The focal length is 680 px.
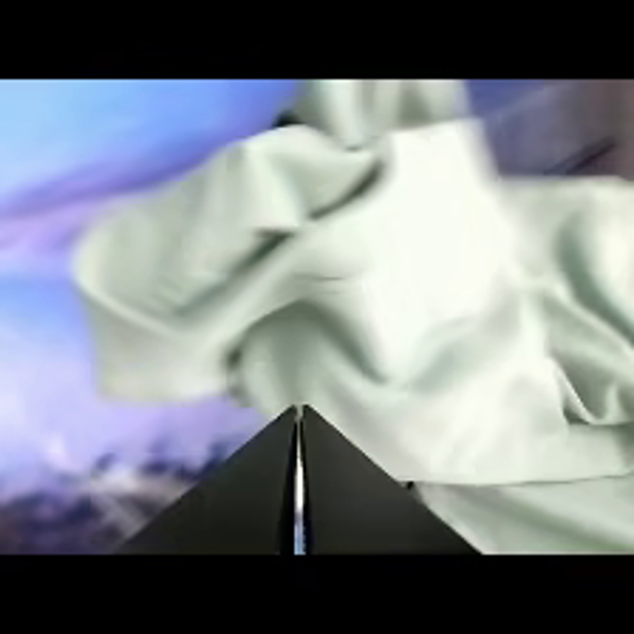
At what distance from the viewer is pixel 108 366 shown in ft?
0.812

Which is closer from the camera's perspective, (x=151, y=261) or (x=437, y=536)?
(x=437, y=536)

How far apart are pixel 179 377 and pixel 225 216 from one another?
0.213ft

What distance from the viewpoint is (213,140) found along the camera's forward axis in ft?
0.823

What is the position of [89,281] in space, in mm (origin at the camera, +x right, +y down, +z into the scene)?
(-71, -16, 234)

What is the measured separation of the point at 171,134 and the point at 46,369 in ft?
0.305

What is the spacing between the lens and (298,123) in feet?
0.881

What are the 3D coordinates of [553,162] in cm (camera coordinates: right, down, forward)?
(15.0, -9.6, 39.6)

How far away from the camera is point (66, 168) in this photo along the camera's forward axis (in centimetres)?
22.0

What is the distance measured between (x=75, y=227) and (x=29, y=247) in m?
0.016

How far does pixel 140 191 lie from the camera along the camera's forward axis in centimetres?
23.8

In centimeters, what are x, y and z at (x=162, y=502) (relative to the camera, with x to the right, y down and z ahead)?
(-5.4, 7.1, 27.5)

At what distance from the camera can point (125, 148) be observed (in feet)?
0.759

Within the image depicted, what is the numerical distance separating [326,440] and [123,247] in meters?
0.131

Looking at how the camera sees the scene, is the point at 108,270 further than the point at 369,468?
Yes

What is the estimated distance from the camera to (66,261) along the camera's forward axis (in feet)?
0.747

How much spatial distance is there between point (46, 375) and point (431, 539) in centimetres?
17.1

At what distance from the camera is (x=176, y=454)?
10.86 inches

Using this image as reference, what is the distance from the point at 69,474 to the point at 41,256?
81 mm

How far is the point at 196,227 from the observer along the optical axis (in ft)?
0.817
